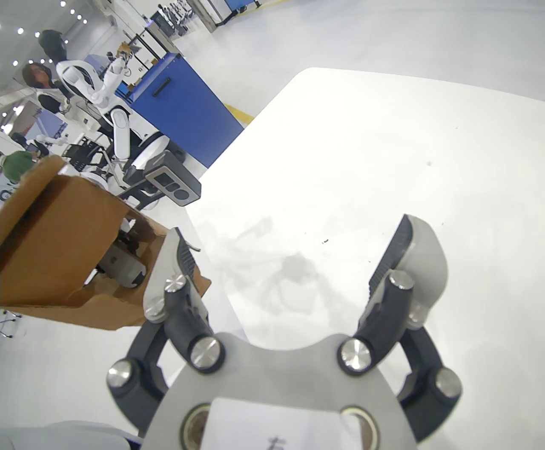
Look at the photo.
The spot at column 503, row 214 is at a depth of 0.25 metres.
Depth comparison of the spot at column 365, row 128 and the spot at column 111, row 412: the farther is the spot at column 111, row 412.
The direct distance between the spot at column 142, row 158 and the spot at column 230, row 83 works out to 1.53 metres.
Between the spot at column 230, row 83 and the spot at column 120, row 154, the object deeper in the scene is the spot at column 230, row 83.
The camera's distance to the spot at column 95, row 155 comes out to 3.05 metres.
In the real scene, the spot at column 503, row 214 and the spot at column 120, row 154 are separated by 2.85 metres, point to point.
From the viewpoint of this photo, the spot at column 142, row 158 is 2.43 metres away.
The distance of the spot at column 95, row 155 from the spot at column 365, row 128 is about 4.19 metres.
